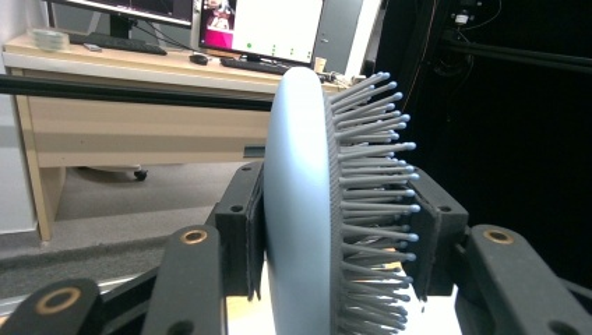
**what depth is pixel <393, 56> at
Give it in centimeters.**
It's about 124.8 cm away.

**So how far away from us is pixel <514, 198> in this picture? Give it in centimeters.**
Depth: 109.7 cm.

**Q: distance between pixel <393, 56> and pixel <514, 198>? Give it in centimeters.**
roughly 71.3 cm

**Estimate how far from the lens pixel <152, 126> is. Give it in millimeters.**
1213 mm, roughly.

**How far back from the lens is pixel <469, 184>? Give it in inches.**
I'd estimate 49.0 in.

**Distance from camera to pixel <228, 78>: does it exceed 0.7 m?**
yes

